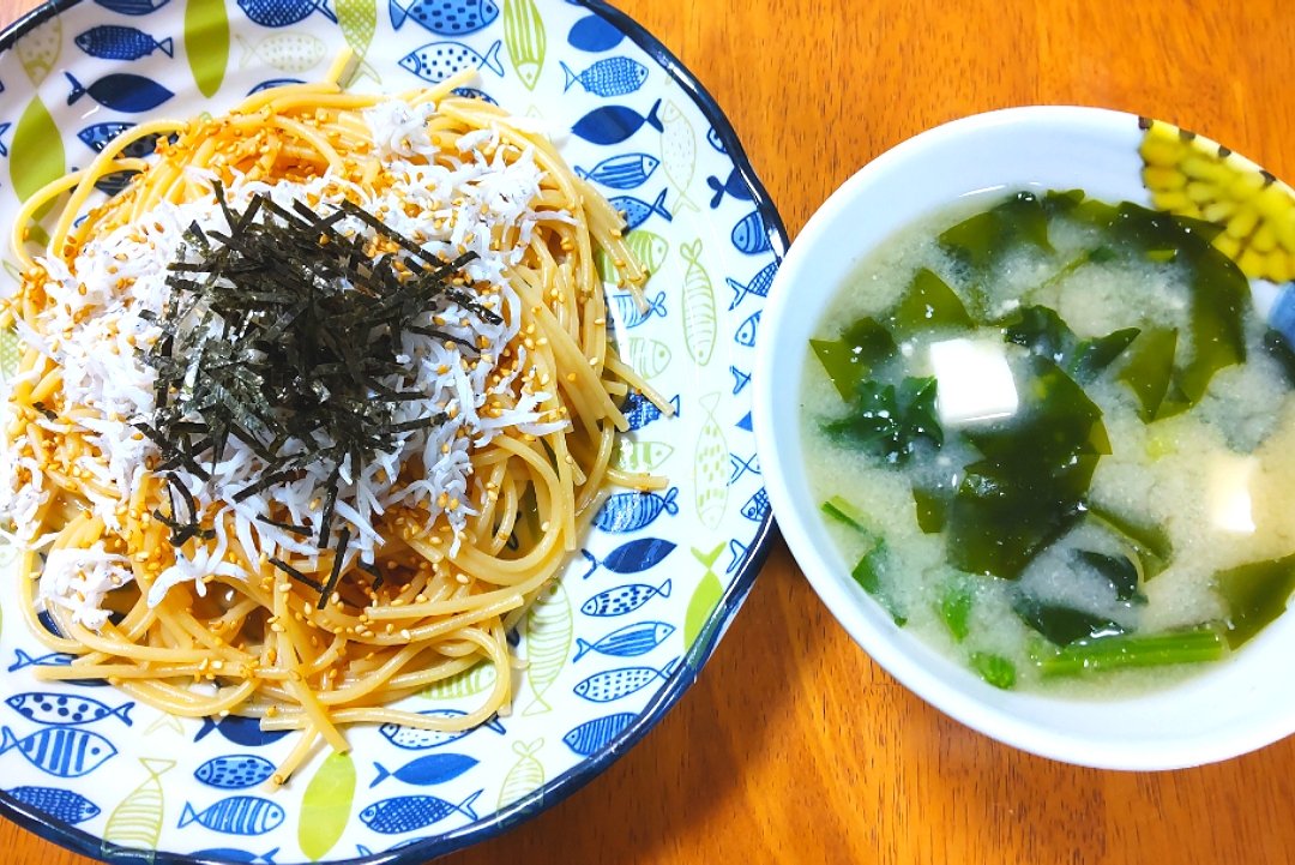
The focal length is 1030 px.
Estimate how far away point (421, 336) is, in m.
0.206
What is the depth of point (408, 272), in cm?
20.9
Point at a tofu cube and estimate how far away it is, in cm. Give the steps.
Position in the image: (973, 380)
Edge pixels: (947, 340), (997, 418)
Size in the image = sqrt((997 - 947)**2 + (418 - 340)**2) = 93 px
True size ~ 1.6 cm
Depth = focal length * true size / size in the image = 1030 * 1.6 / 93 = 17.7 cm
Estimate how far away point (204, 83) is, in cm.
23.6
